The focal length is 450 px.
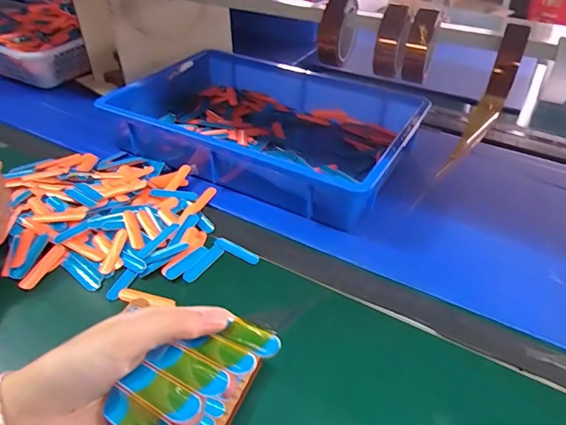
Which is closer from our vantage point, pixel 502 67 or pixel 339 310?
pixel 339 310

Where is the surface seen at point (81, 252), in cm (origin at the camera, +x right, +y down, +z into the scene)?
(-23.2, 4.7, 52.0)

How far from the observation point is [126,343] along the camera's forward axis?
0.719ft

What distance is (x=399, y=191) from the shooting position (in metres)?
0.628

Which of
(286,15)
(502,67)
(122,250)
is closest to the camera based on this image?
(122,250)

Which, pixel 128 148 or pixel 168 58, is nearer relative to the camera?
pixel 128 148

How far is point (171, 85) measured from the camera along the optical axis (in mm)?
775

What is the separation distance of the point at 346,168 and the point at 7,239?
0.459 meters

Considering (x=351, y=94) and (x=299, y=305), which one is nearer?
(x=299, y=305)

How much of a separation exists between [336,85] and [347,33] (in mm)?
127

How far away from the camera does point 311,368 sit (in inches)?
16.58

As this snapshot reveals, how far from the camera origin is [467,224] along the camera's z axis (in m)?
0.594

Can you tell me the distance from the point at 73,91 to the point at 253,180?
1.590 feet

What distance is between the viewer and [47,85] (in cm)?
85.3

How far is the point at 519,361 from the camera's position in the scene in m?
0.427

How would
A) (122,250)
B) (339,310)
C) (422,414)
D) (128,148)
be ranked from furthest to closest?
(128,148) → (122,250) → (339,310) → (422,414)

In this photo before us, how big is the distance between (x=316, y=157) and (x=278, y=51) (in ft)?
1.287

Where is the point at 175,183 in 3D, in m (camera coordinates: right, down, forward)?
(-0.148, -0.040, 0.622)

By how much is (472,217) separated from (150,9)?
62.4cm

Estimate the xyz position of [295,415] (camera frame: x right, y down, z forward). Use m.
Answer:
(0.011, 0.175, 0.388)

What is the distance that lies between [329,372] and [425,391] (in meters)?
0.087

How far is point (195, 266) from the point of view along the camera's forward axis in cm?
51.6

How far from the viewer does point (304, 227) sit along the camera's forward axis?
1.922 feet
